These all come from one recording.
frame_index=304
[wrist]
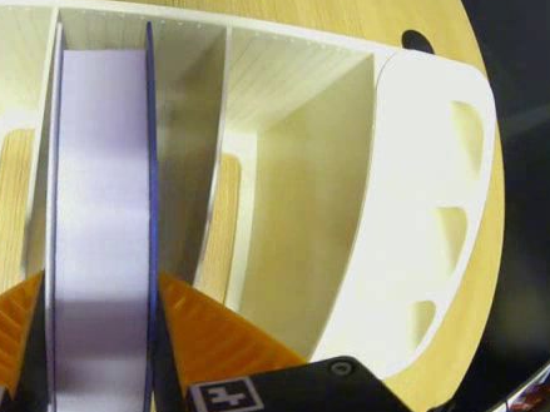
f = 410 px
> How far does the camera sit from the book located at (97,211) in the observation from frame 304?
132 mm
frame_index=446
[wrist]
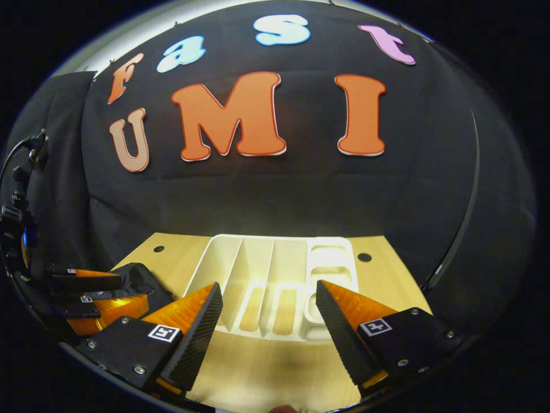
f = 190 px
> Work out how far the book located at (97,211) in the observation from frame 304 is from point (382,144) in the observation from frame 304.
143 mm
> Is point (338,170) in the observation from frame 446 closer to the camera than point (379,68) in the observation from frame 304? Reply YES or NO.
NO
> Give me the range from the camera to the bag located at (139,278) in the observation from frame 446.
369 mm
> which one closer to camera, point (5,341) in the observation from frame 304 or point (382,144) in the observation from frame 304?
point (5,341) in the observation from frame 304
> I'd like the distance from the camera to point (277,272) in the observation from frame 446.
432 mm
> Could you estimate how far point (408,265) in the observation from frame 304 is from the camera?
236 mm
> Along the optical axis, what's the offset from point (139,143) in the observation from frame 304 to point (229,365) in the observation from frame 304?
-36 mm
